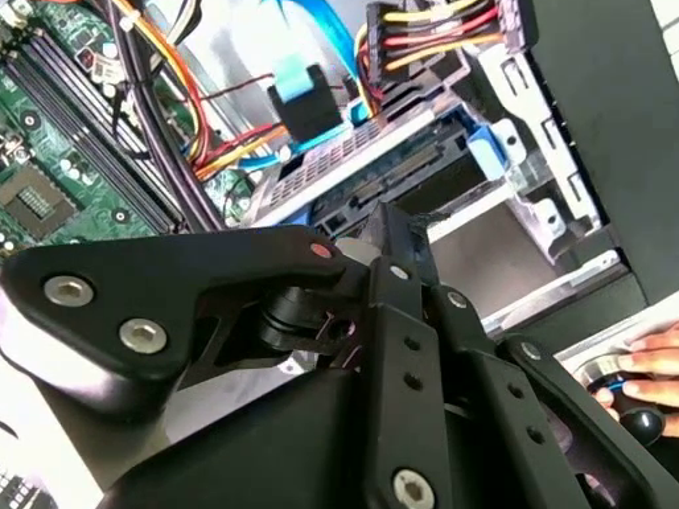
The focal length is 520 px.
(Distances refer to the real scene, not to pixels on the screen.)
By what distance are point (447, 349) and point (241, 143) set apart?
0.195 m

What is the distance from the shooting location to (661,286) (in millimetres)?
190

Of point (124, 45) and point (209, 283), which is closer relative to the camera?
point (209, 283)

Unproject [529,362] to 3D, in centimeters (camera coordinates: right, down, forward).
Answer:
(4.2, 2.4, 11.3)

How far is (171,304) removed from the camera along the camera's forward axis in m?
0.080

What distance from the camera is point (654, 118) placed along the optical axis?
163mm

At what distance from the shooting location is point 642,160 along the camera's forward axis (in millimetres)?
169

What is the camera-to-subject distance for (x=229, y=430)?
69 millimetres

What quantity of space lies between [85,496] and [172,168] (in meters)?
0.220

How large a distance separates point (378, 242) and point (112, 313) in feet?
0.278

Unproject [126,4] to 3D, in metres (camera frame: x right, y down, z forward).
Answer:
(-0.085, -0.100, 0.214)

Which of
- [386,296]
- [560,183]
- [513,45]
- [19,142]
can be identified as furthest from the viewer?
[19,142]

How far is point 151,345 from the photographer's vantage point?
71 mm

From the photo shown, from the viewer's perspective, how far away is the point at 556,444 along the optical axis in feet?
0.268

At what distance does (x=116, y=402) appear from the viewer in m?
0.069

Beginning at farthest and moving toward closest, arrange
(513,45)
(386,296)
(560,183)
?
(560,183) → (513,45) → (386,296)

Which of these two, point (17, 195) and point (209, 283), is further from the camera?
point (17, 195)

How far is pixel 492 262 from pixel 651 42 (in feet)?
0.441

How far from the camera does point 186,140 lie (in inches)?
12.78

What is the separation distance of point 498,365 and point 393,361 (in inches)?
1.02

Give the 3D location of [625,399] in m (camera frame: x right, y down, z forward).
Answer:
(0.223, 0.113, 0.394)

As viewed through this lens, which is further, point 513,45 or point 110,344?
point 513,45
